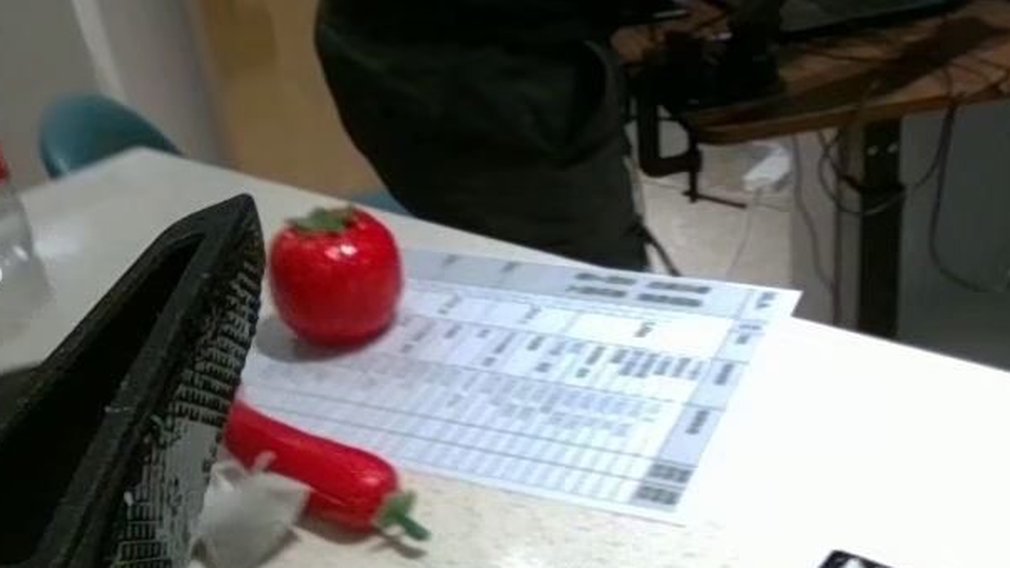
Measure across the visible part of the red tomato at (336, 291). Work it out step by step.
Real size ≈ 7.7 cm
Endpoints: (336, 209), (336, 346)
Size in pixels = 346 - 209 = 137 px
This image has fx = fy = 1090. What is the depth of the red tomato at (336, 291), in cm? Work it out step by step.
Distance = focal length × real size / size in pixels = 1090 × 7.7 / 137 = 61.3 cm
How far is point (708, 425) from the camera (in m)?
0.516
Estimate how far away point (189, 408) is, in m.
0.104
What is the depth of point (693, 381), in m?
0.552
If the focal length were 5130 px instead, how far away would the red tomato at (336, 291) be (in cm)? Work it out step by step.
Distance = focal length × real size / size in pixels = 5130 × 7.7 / 137 = 288.3 cm
